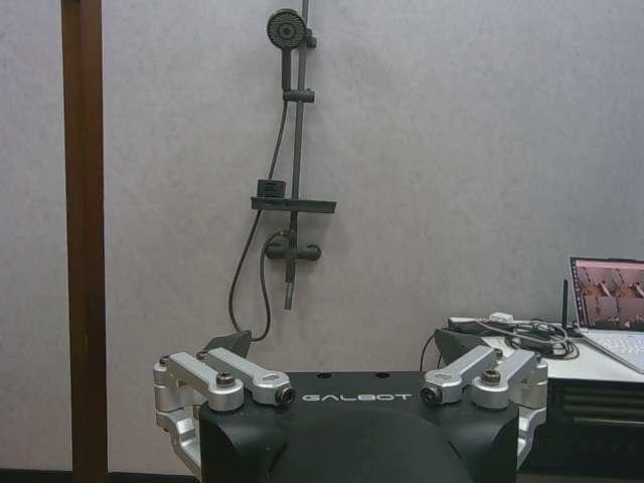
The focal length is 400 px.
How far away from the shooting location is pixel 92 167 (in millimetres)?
581

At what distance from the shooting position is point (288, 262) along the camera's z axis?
50.67 inches

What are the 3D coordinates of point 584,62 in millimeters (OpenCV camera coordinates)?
(883, -627, 1334)

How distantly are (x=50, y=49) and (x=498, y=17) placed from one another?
1500mm

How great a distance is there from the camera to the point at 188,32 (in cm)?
130.9

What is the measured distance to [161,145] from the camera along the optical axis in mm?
1347

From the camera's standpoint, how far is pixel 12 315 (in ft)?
4.58

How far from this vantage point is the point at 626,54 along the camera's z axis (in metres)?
1.33

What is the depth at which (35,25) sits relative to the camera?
1299 millimetres

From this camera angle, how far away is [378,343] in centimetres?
143.0

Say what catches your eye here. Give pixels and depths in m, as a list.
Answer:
- rack post [84,243]: 0.586 m

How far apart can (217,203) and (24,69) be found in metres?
0.78

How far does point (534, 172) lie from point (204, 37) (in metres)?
1.22

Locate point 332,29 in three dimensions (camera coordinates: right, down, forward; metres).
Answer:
(0.028, -0.728, 1.316)

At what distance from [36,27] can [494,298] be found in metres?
1.81
